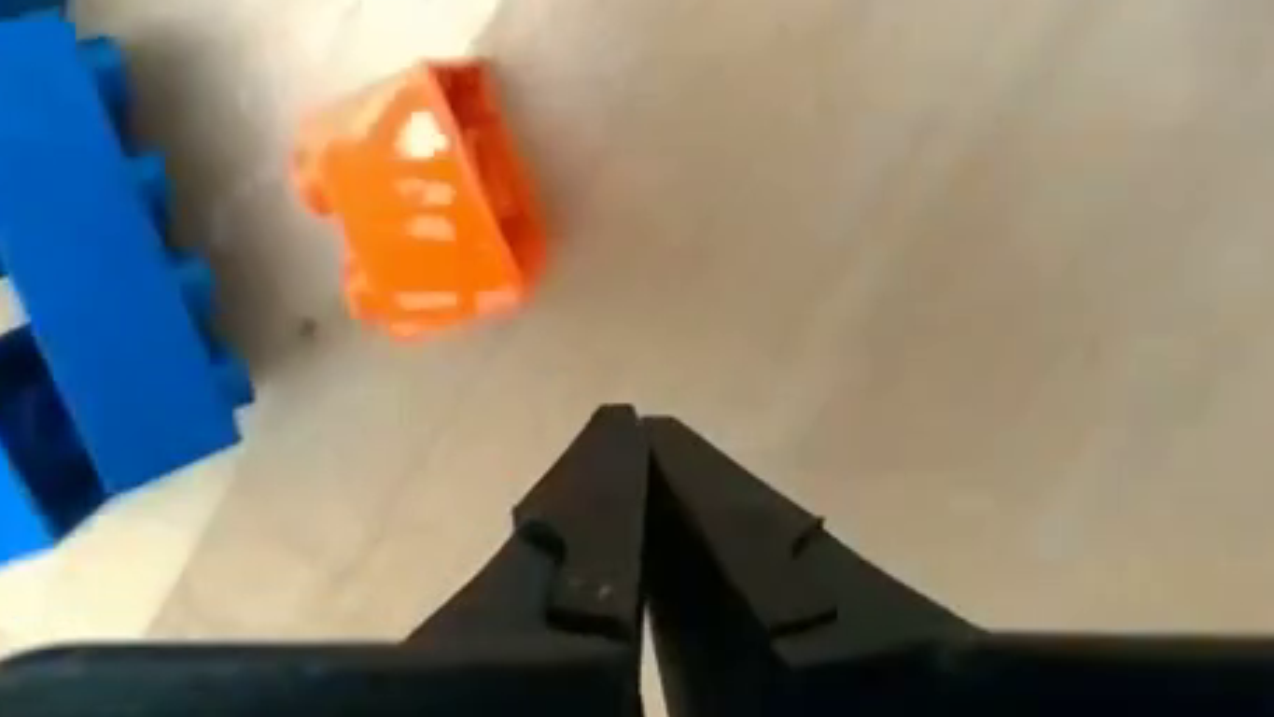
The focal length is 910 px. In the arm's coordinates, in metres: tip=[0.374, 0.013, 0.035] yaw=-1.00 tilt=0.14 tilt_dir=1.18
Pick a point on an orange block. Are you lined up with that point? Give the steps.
Orange block: at (421, 191)
Going straight down, the gripper lands at: (636, 378)
Error right in the picture ≈ -0.029 m
Error up in the picture ≈ 0.031 m
Picture right, in the arm's axes = (cos(yaw), sin(yaw)) = (cos(-1.00), sin(-1.00)) = (0.540, -0.841)
Picture up, in the arm's axes = (-sin(yaw), cos(yaw)) = (0.841, 0.540)
Move = error right * picture right + error up * picture up = -0.029 * (0.540, -0.841) + 0.031 * (0.841, 0.540) = (0.010, 0.041) m
Goal = tip + move = (0.374, 0.013) + (0.010, 0.041) = (0.384, 0.054) m
Length of the move = sqrt(0.010^2 + 0.041^2) = 0.042 m
Lined up (within 0.02 m)? 0.042 >= 0.02, so no
